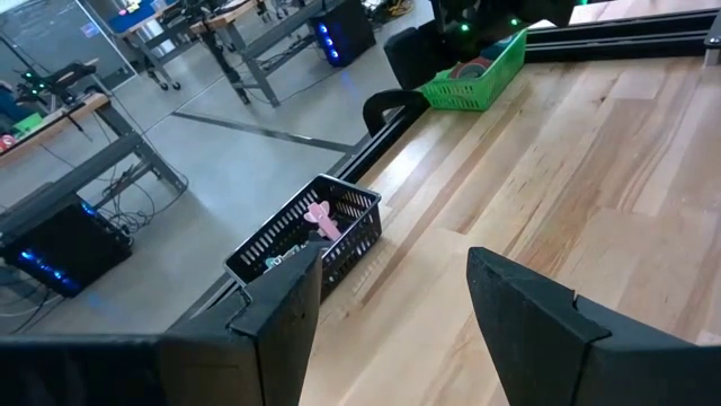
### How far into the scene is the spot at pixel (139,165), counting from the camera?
2.85 meters

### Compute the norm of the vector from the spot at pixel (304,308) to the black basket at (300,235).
0.35 meters

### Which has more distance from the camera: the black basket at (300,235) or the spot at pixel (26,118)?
The spot at pixel (26,118)

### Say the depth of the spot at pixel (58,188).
2.31 meters

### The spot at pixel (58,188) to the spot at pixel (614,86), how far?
2.93 meters

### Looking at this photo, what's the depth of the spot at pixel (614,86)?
0.43 meters

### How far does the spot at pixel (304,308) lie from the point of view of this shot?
0.09 meters

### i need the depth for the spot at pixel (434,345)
0.29 meters

